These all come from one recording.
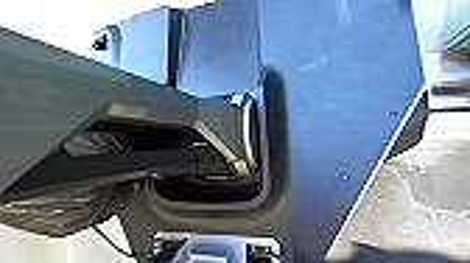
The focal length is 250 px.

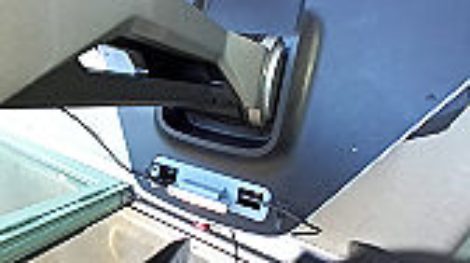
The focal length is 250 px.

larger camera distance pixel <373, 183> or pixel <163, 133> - pixel <373, 183>
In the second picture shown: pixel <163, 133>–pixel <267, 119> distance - 8 inches
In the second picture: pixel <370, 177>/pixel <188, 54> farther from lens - pixel <370, 177>
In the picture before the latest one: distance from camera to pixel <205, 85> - 19 inches
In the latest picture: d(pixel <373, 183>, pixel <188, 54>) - 22 inches
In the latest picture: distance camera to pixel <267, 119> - 14 inches
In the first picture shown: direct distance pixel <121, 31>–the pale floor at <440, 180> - 31 inches
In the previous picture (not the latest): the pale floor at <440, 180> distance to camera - 22 inches
